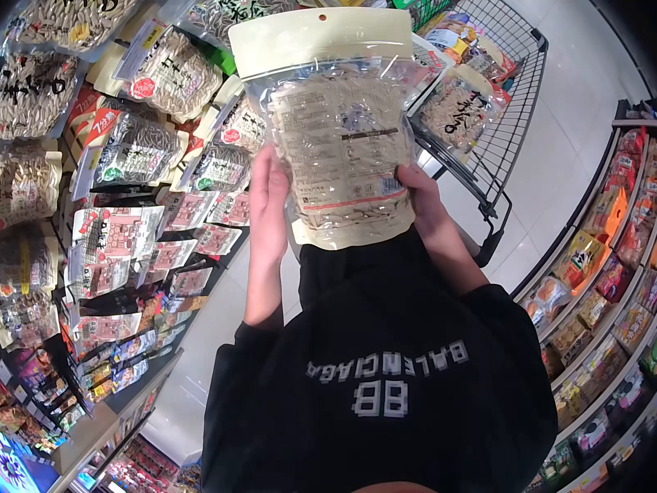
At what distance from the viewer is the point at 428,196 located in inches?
11.64

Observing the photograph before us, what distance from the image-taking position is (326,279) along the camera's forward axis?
48.3cm

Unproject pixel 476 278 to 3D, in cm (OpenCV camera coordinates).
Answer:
(23.6, 4.7, 34.9)

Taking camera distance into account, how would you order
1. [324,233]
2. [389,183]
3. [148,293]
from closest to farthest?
[389,183] → [324,233] → [148,293]

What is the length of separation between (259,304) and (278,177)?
182 millimetres

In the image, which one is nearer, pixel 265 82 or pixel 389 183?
pixel 265 82

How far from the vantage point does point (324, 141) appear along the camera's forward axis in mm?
245

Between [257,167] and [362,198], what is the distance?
0.415ft

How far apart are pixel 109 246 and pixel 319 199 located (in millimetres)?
558

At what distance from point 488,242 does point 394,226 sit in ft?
0.929

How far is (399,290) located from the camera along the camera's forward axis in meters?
0.329

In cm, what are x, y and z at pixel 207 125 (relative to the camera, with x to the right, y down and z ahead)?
(-30.1, -31.3, 53.7)

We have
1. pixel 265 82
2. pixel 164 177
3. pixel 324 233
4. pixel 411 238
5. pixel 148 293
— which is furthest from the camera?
pixel 148 293

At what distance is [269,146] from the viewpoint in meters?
0.271

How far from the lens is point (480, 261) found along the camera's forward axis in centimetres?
43.5

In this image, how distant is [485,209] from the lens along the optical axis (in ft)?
1.475

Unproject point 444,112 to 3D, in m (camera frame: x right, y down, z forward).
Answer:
(0.319, -0.361, 0.561)

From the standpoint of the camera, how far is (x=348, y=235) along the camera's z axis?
313 millimetres

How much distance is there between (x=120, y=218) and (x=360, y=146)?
55.4 cm

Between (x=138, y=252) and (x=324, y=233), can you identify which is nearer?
(x=324, y=233)

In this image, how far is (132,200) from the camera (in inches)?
19.23

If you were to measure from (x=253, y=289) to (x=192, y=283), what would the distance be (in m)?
1.227
